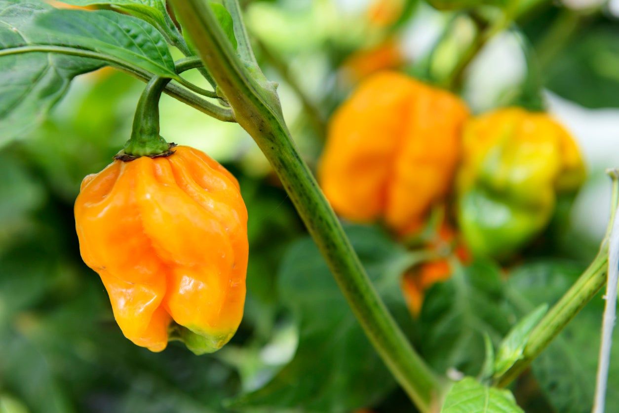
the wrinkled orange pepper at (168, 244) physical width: 5 centimetres
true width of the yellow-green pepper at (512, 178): 4 centimetres
